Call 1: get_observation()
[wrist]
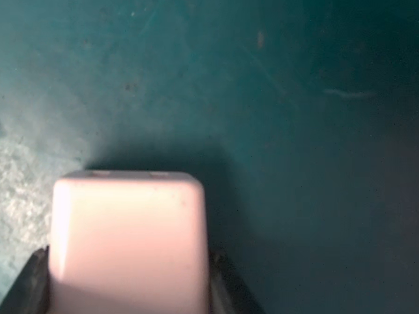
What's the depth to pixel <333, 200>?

Maybe 11.5 cm.

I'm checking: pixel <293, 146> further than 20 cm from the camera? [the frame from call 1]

no

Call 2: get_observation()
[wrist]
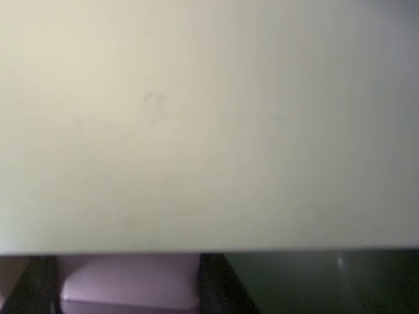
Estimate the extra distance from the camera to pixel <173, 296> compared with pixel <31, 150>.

4.0 cm, approximately.

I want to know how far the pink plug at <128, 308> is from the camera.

About 9.0 cm.

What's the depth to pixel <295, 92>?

Its depth is about 6.4 cm.

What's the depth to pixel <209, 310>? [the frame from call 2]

I'd estimate 9.0 cm.

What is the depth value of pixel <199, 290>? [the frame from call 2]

Maybe 9.8 cm.

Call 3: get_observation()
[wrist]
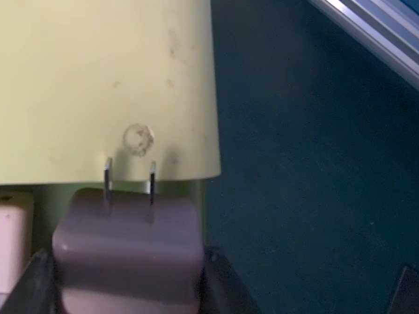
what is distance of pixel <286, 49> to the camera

Its depth is about 38.1 cm.

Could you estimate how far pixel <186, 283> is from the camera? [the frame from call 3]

Depth: 8.9 cm.

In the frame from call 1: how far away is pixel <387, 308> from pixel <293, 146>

Roughly 4.9 cm in a straight line.

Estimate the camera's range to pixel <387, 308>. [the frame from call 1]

11.8 cm.

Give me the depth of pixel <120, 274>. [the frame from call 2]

The camera is 9.1 cm from pixel <120, 274>.

